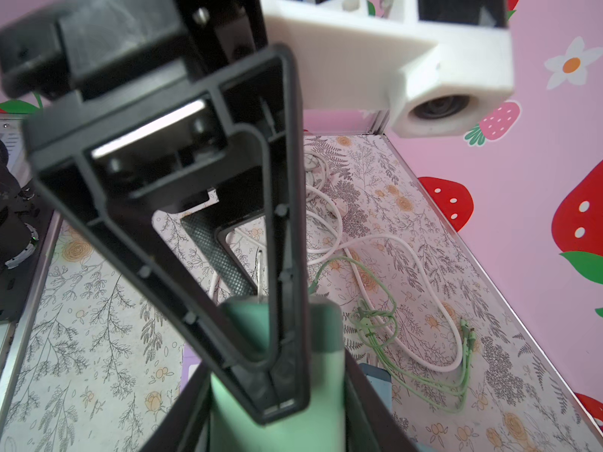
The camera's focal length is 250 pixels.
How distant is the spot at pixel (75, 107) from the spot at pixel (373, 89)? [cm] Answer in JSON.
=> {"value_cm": 8.4}
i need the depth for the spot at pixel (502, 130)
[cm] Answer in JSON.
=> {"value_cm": 49.9}
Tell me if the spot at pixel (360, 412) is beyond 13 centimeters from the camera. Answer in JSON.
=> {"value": false}
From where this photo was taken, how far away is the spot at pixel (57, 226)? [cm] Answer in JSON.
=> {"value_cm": 36.0}
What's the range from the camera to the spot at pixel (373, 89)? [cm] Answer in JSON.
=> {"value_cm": 8.7}
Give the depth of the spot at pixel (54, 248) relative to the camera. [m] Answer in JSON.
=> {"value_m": 0.344}
